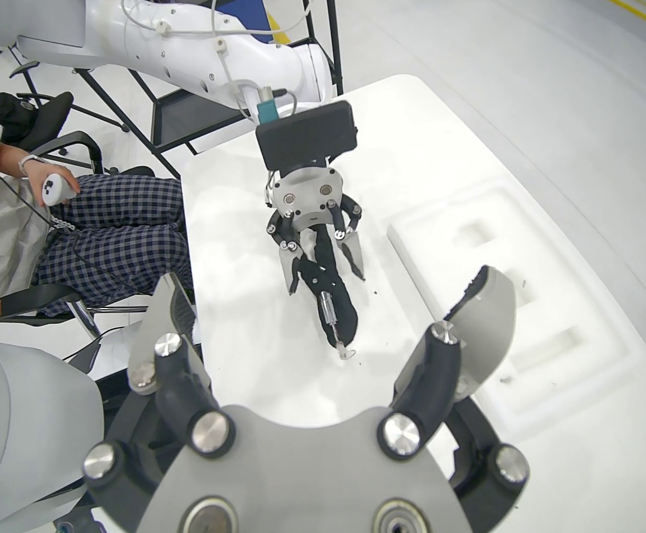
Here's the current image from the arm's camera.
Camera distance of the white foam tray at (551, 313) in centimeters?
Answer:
Approx. 31.9 cm.
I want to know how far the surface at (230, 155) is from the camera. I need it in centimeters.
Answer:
Approx. 56.2 cm.
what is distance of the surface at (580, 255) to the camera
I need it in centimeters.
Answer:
Approx. 33.5 cm.
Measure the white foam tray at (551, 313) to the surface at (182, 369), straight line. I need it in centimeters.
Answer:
Approx. 42.1 cm.
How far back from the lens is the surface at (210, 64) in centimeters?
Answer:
Approx. 23.4 cm.
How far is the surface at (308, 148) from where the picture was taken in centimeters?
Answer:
Approx. 17.3 cm.
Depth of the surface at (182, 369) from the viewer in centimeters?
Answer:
Approx. 7.4 cm.
